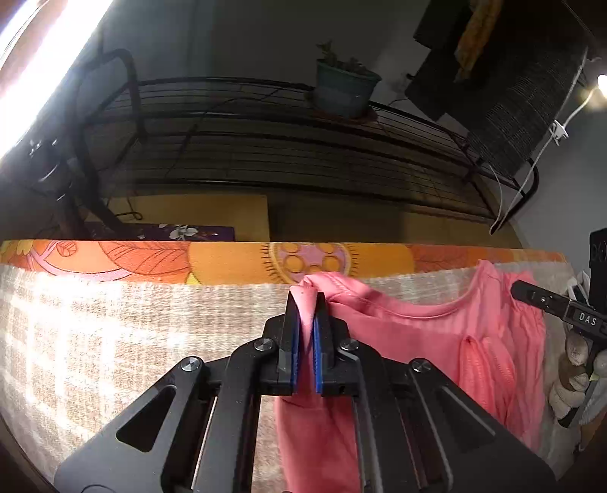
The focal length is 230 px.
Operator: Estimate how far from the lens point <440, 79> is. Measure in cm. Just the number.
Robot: 46
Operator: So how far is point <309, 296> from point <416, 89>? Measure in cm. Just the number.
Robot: 78
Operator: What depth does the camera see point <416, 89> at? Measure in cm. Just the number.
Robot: 57
